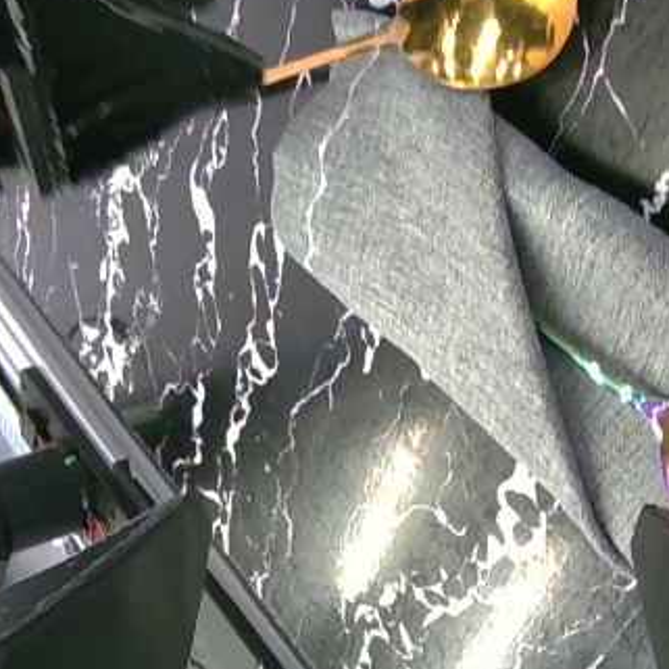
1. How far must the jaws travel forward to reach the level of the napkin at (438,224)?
About 4.9 inches
